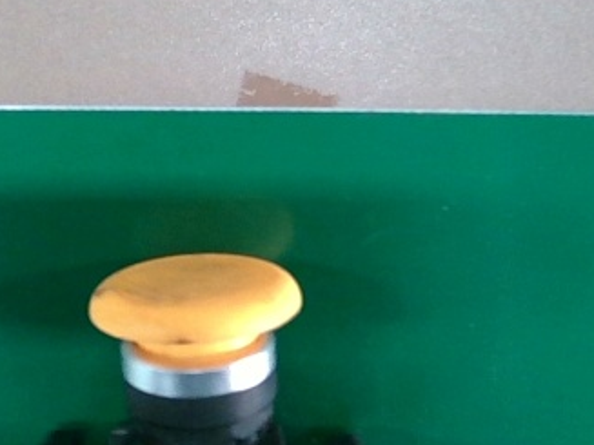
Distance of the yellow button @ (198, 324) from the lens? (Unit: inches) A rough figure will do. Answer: I'd estimate 5in.
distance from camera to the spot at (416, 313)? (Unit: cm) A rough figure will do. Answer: 15cm or so.
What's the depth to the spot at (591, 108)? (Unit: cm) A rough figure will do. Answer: About 22cm.
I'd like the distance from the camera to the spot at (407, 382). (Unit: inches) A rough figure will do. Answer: 6in from the camera.
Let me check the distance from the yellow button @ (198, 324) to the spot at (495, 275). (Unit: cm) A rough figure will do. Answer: Approximately 7cm.
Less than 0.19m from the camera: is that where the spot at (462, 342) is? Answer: Yes.
